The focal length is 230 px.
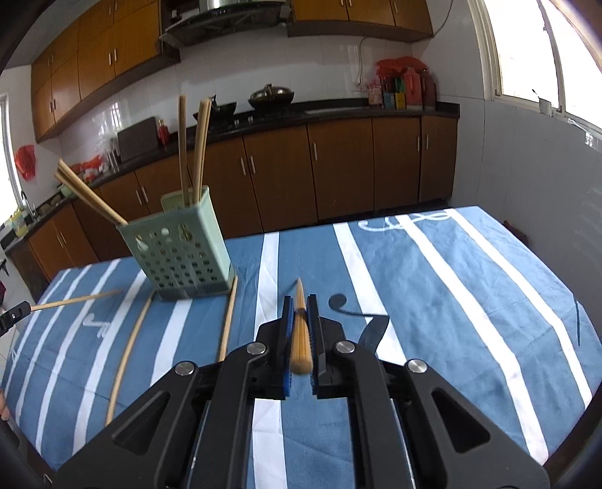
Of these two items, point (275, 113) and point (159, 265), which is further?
point (275, 113)

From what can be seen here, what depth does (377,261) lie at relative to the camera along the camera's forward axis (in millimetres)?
340

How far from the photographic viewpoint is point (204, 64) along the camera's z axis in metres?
1.316

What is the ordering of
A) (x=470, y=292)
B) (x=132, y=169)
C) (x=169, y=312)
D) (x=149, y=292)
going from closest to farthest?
(x=470, y=292), (x=169, y=312), (x=149, y=292), (x=132, y=169)

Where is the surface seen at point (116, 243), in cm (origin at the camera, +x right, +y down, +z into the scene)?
(-146.6, -0.7, 141.5)

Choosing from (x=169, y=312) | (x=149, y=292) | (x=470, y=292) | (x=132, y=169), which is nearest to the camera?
(x=470, y=292)

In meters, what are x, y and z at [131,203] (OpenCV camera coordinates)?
(-1.173, -0.283, 1.284)

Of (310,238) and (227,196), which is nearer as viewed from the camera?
(310,238)

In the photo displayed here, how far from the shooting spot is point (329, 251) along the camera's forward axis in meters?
0.379

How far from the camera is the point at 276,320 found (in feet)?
0.336

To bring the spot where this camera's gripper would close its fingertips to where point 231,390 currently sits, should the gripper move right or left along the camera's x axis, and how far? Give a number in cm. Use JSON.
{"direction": "left", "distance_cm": 2.2}

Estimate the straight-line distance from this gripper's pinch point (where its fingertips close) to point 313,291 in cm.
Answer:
18.1

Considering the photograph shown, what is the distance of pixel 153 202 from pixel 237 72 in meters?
1.182

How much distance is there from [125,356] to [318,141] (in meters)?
1.368

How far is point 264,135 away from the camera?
1.233 meters

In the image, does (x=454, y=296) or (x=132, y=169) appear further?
(x=132, y=169)

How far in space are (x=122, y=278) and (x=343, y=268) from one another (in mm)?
438

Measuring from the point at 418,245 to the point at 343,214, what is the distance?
1271 mm

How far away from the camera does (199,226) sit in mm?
253

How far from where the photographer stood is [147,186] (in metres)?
1.249

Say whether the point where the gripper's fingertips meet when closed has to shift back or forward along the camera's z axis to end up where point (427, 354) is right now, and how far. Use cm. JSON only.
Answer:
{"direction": "forward", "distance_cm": 7.2}

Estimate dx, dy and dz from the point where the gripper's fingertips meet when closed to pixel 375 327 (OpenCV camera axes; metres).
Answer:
(0.084, 0.059, 0.115)

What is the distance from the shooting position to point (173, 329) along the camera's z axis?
0.885 ft

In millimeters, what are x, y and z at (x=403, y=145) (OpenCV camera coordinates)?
(696, -669, 1360)

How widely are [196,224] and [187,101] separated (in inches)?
72.49

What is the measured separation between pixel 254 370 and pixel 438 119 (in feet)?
5.949

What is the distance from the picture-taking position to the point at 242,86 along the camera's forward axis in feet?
4.869
